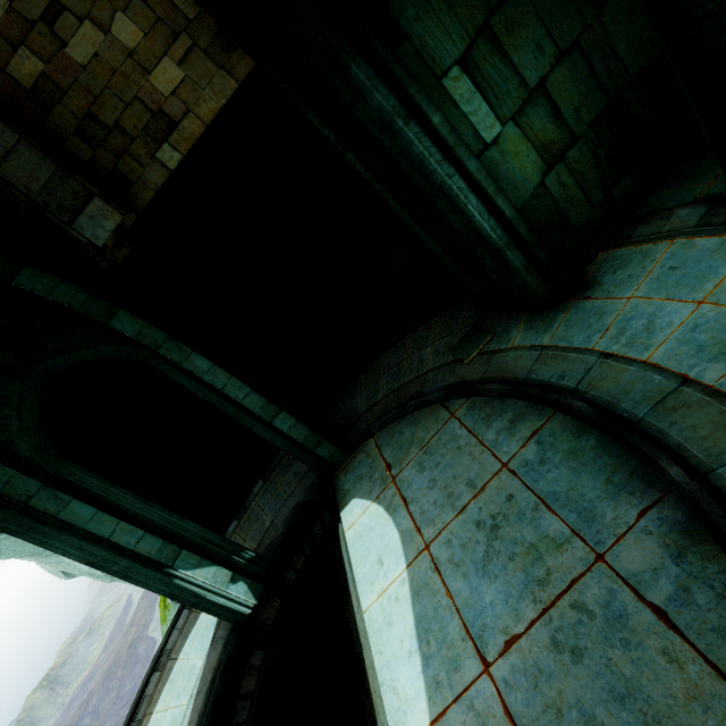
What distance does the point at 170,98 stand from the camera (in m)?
5.88

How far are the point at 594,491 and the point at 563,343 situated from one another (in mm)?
2390

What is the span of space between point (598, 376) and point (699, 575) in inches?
93.8

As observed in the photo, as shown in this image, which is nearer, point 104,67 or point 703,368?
point 703,368

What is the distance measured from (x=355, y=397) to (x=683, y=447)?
7330 mm

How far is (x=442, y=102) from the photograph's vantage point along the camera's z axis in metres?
5.13

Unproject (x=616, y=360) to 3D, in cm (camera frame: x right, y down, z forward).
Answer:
(326, -4, 467)

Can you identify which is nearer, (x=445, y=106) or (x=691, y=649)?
(x=691, y=649)

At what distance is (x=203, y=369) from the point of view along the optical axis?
7.10 meters

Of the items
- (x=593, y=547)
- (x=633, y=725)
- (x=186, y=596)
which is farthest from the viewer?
(x=186, y=596)

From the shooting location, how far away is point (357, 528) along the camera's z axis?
6598mm

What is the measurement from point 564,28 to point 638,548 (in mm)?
6748

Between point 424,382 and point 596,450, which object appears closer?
point 596,450

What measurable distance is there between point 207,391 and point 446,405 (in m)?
4.83

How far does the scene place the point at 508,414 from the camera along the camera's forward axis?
556 centimetres

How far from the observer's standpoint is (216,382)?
7.25m

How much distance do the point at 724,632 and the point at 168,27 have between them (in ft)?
31.5

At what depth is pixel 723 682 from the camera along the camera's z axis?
254 cm

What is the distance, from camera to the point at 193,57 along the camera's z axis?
19.0 feet

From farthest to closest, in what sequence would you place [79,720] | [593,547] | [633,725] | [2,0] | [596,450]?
[79,720], [2,0], [596,450], [593,547], [633,725]

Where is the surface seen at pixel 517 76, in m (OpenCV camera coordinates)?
(2.23, -4.13, 5.24)

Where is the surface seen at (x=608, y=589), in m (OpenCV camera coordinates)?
(2.26, 2.08, 3.34)

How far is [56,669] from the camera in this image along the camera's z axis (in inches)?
2194
